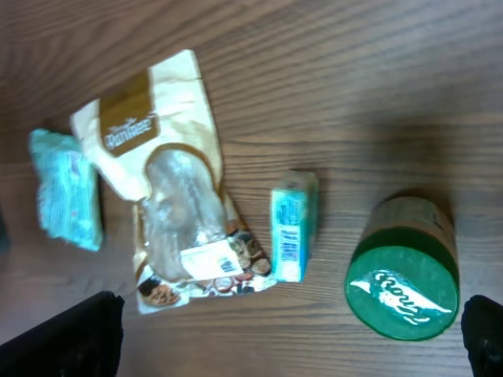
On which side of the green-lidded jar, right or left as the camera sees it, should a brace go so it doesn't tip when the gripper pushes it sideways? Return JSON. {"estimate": "right"}
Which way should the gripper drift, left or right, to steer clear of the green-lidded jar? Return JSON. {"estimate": "left"}
